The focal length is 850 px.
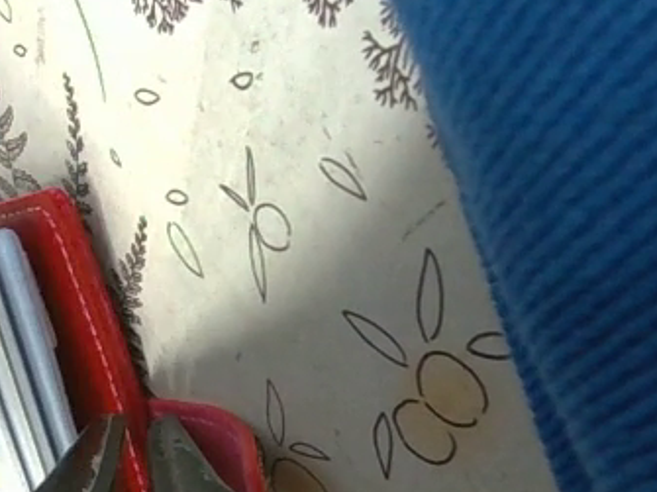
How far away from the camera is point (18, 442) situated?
17.1cm

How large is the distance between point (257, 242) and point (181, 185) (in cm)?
1.7

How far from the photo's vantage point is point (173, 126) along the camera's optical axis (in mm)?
124

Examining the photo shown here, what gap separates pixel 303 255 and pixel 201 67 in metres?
0.029

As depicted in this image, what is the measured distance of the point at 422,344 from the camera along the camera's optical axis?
103 mm

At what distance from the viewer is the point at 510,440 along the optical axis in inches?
3.89

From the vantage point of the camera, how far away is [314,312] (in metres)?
0.114

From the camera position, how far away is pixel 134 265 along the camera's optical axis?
0.464 ft

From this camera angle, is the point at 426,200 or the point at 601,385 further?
the point at 426,200

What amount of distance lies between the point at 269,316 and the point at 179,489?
0.029 meters

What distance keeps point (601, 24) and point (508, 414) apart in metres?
0.059

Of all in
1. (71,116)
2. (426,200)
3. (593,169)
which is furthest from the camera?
(71,116)

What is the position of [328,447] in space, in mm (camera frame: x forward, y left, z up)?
(120, 0, -28)

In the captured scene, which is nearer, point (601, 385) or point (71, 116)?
point (601, 385)

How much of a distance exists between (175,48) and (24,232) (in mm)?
54

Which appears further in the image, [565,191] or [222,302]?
[222,302]

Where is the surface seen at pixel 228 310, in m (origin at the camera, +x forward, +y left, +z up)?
(0.127, 0.015, -0.010)

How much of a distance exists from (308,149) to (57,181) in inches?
2.51

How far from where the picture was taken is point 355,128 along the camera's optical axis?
0.332 feet

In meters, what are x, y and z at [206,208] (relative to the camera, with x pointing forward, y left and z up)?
(0.124, 0.018, 0.005)

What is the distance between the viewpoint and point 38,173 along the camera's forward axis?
0.510 ft

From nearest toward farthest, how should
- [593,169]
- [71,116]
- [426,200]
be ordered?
1. [593,169]
2. [426,200]
3. [71,116]

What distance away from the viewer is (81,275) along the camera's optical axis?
14.4 cm
